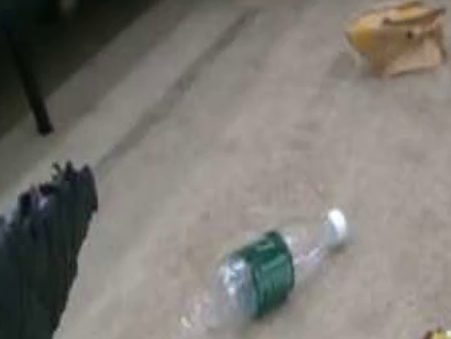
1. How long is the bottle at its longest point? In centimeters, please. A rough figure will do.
20
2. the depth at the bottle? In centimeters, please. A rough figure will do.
74
